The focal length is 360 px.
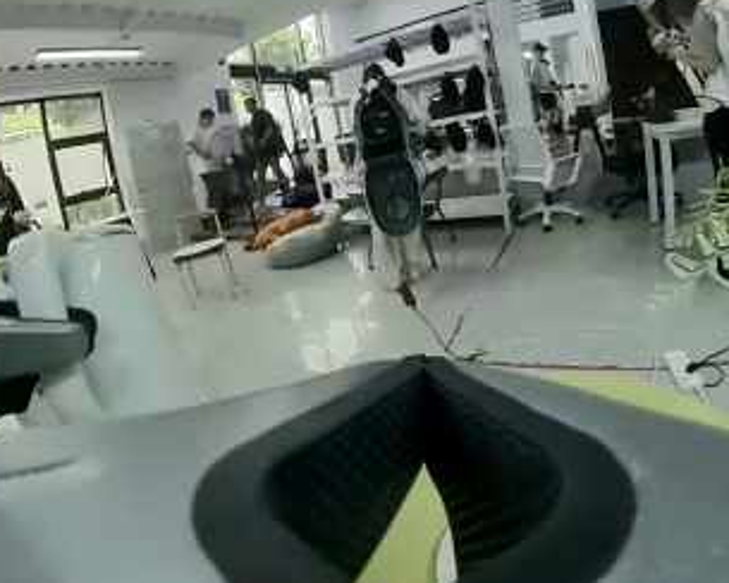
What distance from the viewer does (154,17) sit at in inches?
122.36

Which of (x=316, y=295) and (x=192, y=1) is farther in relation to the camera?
(x=192, y=1)

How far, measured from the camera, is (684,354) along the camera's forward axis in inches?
41.38

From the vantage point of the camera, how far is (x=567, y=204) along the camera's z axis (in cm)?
271.3

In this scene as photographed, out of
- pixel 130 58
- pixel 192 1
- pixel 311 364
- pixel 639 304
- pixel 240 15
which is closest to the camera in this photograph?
pixel 639 304

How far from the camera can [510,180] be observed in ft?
8.786

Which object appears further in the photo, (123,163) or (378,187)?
(123,163)

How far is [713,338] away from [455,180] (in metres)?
2.518

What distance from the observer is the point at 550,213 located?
8.990 feet

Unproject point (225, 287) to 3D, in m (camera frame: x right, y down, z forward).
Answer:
(-1.214, 0.000, 3.204)

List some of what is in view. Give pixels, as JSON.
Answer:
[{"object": "kettle", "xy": [103, 304]}]

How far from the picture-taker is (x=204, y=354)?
7.288ft

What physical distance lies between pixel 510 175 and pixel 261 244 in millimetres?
2346

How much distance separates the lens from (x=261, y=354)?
207.8cm

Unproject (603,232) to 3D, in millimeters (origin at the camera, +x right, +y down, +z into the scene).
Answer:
(1692, -342, 2213)

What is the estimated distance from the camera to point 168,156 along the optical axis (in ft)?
15.753

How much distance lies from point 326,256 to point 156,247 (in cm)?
312.0

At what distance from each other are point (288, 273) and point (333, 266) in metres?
0.422
